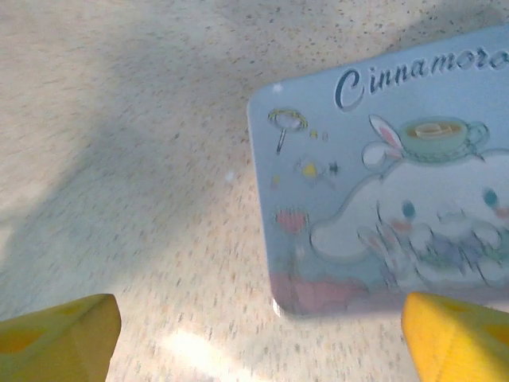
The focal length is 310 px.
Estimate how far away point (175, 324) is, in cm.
24.6
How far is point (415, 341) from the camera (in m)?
0.088
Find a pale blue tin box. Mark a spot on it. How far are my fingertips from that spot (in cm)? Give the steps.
Where the fingertips would meet: at (260, 309), depth ≈ 9.3 cm
Pale blue tin box: at (380, 153), depth ≈ 15.4 cm
Forward = object depth − fingertip depth = 15.4 − 9.3 = 6.1 cm
Right of the fingertips ≈ 6.1 cm
Down from the fingertips ≈ -5.5 cm
Total distance = √(forward² + right² + down²) = √(6.1² + 6.1² + (-5.5)²) = 10.2 cm
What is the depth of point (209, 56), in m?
0.281
